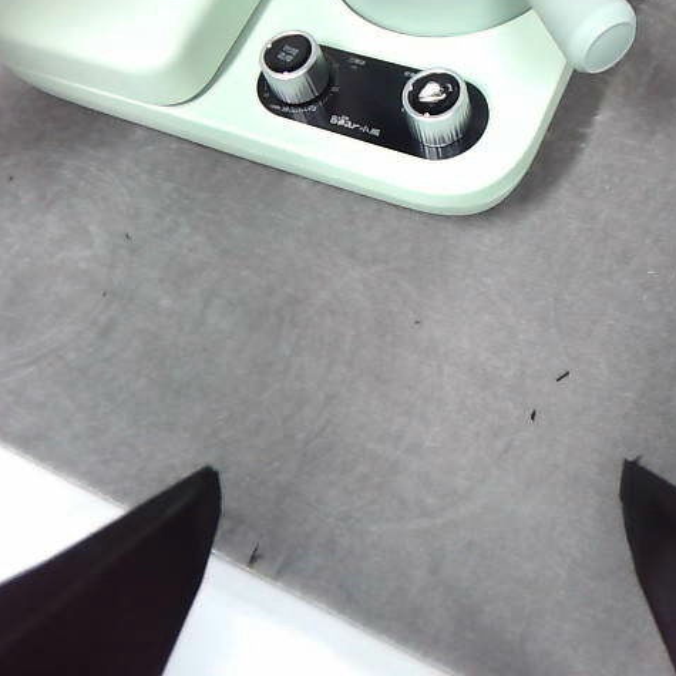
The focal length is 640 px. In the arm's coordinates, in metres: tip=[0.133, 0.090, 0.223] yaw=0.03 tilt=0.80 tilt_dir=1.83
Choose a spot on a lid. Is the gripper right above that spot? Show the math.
Lid: pixel (150, 49)
Going straight down, the gripper lands at: (515, 559)
Offset right in the image ≈ -0.173 m
Offset up in the image ≈ 0.252 m
Image right, in the arm's axes = (cos(yaw), sin(yaw)) = (cos(0.03), sin(0.03)) = (1.000, 0.030)
Image up, in the arm's axes = (-sin(yaw), cos(yaw)) = (-0.030, 1.000)
Move = offset right · image right + offset up · image up = -0.173 · (1.000, 0.030) + 0.252 · (-0.030, 1.000) = (-0.181, 0.247) m
Target = tip + move = (0.133, 0.090) + (-0.181, 0.247) = (-0.048, 0.337) m
Length of the move = √((-0.181)² + 0.247²) = 0.306 m
Lined up (within 0.02 m)? 0.306 ≥ 0.02, so no
